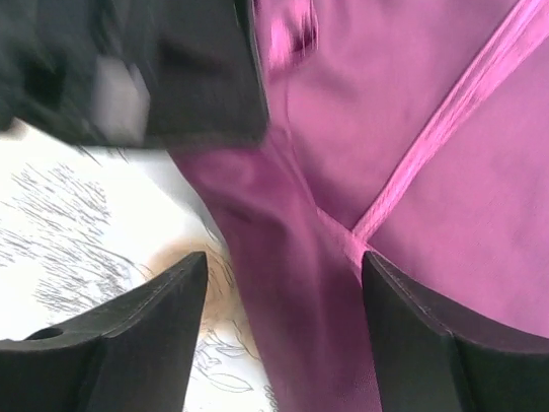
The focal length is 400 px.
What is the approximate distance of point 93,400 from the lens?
6.5 cm

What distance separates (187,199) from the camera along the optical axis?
16.4 cm

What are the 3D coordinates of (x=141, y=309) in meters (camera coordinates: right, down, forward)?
(-0.030, 0.023, 0.091)

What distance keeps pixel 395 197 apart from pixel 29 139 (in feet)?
0.489

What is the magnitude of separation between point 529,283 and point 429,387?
0.422ft

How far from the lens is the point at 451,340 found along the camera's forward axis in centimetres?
6.9

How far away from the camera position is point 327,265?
0.166 metres

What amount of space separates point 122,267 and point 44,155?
0.177ft

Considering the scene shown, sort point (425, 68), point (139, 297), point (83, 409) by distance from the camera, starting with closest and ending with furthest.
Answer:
point (83, 409) < point (139, 297) < point (425, 68)

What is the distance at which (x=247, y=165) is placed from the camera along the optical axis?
15.8 centimetres

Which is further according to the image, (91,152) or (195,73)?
(91,152)

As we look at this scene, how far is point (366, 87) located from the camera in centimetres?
15.7

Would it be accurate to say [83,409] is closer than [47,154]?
Yes

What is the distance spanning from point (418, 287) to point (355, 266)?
0.065 meters

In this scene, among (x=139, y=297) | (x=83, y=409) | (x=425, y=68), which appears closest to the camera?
(x=83, y=409)

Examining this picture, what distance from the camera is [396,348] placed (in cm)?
10.2

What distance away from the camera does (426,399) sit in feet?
0.260

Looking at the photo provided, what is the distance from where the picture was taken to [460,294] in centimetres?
17.5

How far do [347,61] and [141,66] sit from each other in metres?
0.105

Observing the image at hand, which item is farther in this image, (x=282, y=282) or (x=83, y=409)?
(x=282, y=282)

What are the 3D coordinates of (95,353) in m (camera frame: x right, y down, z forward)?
(-0.030, 0.024, 0.066)

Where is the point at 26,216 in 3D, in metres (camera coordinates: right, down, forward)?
(-0.101, 0.004, 0.164)

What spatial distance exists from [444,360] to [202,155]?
11.3 centimetres
